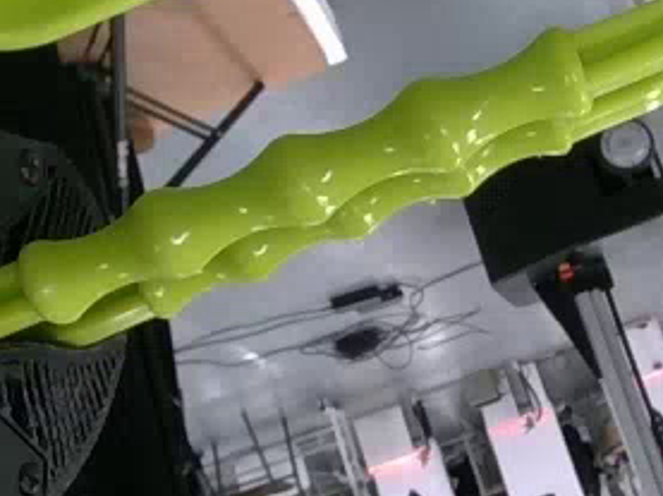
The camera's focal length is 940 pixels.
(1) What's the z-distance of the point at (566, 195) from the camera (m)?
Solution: approximately 2.52 m
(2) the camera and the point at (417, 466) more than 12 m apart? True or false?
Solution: false
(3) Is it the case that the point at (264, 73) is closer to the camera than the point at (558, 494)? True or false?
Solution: true
